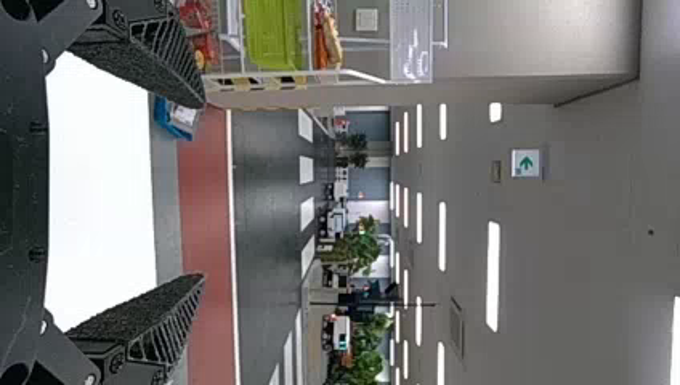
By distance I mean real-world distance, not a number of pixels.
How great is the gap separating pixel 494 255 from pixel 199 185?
327.0 centimetres

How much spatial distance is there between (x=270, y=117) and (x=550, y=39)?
3.370 meters

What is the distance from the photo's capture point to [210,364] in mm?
2717

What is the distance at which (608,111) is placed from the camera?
220.4 centimetres

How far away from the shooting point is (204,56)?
4.836 feet

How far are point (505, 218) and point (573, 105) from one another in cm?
151.7

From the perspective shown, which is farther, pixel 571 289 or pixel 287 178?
pixel 287 178

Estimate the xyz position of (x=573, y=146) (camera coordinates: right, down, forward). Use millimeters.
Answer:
(1737, -330, 2566)

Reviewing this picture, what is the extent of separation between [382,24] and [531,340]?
121.03 inches

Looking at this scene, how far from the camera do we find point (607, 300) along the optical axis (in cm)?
223.8

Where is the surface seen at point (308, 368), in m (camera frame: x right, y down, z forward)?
(-0.643, 3.619, 7.060)

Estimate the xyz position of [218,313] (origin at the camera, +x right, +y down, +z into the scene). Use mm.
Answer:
(-1006, 1017, 2870)

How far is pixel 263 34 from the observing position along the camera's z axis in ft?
4.598

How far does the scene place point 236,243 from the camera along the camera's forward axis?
3.283 metres

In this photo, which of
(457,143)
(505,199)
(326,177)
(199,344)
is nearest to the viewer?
(199,344)

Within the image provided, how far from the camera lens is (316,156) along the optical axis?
9142 mm

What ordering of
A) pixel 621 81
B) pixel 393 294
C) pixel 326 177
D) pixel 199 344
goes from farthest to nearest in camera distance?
pixel 326 177
pixel 393 294
pixel 199 344
pixel 621 81

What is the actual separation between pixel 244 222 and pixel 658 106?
3.228 meters

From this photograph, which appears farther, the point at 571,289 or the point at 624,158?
the point at 571,289

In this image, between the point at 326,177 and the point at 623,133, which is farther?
the point at 326,177

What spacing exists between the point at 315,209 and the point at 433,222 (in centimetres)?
299.9

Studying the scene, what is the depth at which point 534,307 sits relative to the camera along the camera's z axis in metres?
3.148

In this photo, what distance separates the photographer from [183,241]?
7.489 feet
